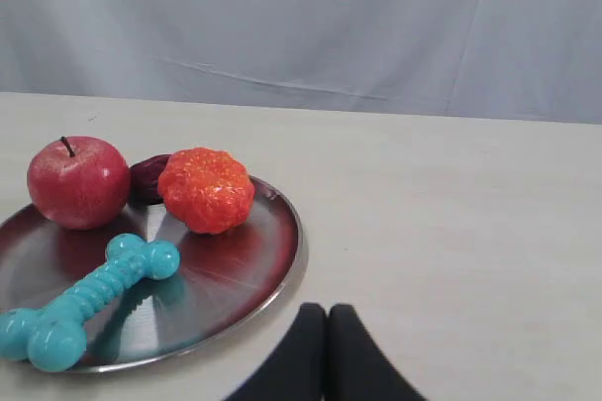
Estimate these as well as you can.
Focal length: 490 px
Input: For someone standing across from the camera and looking straight back at it, is the fruit at pixel (205, 187) to the right or left of the apple?
Output: left
Input: Which is horizontally closer to the image's left edge, the apple or the fruit at pixel (205, 187)?
Output: the apple
